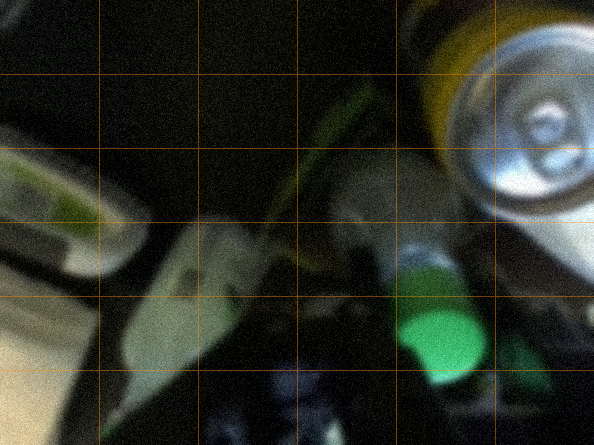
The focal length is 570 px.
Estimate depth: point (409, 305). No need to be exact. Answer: ~140 mm
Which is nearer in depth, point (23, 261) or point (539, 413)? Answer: Point (539, 413)
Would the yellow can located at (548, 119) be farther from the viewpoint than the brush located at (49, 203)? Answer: No
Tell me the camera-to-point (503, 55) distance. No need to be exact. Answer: ~146 mm
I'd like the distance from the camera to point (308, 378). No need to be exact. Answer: ~119 mm
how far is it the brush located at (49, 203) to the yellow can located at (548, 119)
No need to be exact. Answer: ~247 mm
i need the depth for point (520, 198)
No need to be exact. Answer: ~162 mm
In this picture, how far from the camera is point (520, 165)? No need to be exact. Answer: ~156 mm
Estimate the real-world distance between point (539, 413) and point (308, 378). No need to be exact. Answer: ~46 mm
